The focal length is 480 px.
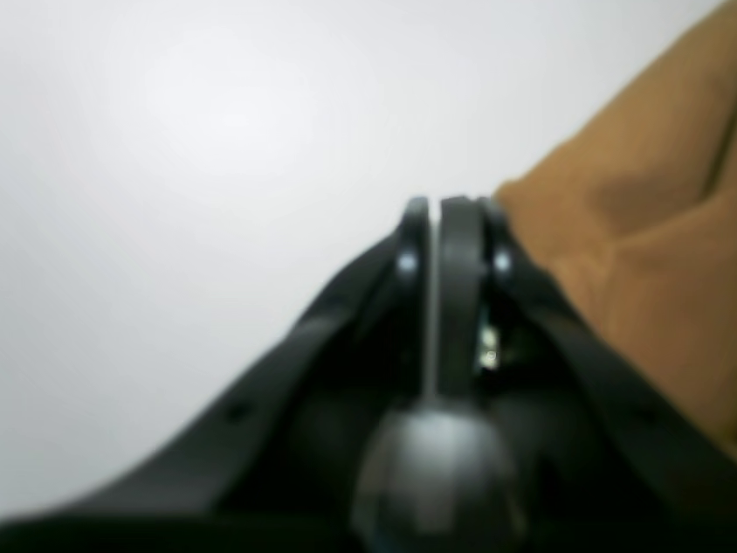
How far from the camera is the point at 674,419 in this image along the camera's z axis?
5.7cm

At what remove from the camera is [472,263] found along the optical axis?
0.308 feet

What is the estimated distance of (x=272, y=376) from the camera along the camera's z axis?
0.233ft

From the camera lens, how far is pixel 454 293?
9.5 cm

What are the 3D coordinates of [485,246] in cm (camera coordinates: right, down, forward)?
(2.4, -0.6, 9.5)

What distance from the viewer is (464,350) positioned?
3.82 inches

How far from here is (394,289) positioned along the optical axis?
9.5cm

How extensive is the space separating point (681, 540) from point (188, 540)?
4.1 cm

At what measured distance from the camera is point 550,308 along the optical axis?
80mm

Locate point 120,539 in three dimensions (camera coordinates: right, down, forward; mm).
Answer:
(-20, 21, 42)

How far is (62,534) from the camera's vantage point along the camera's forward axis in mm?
43

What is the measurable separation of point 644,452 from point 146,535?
5.2 cm
